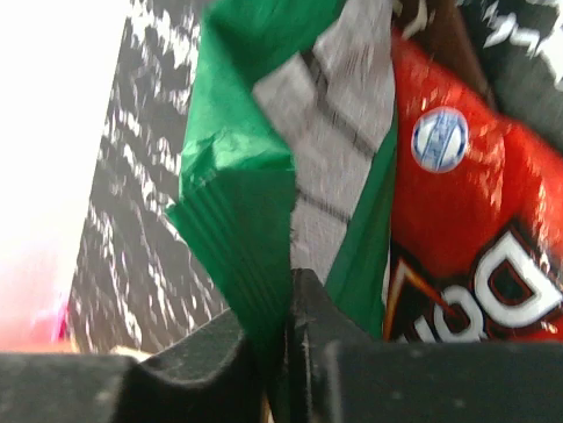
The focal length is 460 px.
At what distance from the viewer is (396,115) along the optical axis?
19.1 centimetres

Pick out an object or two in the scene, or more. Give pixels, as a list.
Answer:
- green packet (233,164)

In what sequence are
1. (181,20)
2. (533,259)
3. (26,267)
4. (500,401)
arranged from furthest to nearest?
(26,267)
(181,20)
(533,259)
(500,401)

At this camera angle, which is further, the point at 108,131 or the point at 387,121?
the point at 108,131

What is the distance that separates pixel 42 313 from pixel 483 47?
2.398 feet

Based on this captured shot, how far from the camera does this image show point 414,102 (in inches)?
7.35

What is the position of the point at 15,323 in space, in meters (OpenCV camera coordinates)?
(-0.402, 0.170, 0.706)

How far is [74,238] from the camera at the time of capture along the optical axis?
0.646 meters

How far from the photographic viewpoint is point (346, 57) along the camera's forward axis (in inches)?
6.15

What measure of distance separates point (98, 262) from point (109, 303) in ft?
0.188

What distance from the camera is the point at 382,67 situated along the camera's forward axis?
0.591ft

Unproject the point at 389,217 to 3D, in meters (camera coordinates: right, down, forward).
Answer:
(0.047, 0.003, 0.195)

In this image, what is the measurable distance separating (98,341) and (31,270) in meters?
0.149

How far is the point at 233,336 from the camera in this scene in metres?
0.090

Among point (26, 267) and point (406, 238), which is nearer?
point (406, 238)

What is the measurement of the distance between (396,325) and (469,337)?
0.119ft

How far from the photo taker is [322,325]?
0.305 ft

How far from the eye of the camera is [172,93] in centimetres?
41.1
